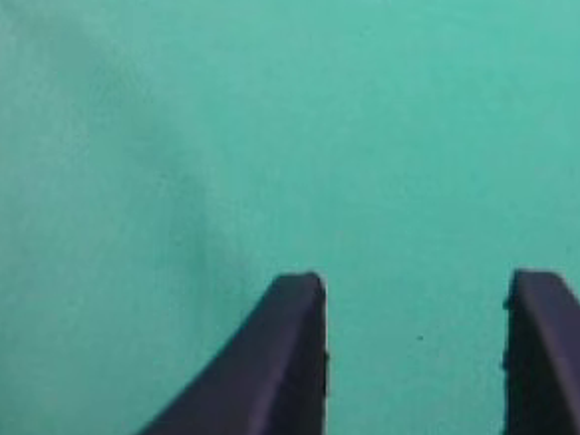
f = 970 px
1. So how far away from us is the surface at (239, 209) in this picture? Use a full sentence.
The camera's distance to the surface at (239, 209) comes out to 307 millimetres.
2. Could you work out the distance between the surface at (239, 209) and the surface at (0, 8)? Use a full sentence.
Measured in 3D, the distance from the surface at (239, 209) to the surface at (0, 8) is 134 millimetres.
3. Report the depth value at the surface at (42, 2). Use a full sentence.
From the lens, the surface at (42, 2) is about 374 millimetres away.
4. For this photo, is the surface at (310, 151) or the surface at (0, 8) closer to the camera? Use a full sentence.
In the comparison between the surface at (310, 151) and the surface at (0, 8), the closer to the camera is the surface at (310, 151).
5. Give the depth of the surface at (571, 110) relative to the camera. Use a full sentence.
From the viewpoint of this photo, the surface at (571, 110) is 333 millimetres away.
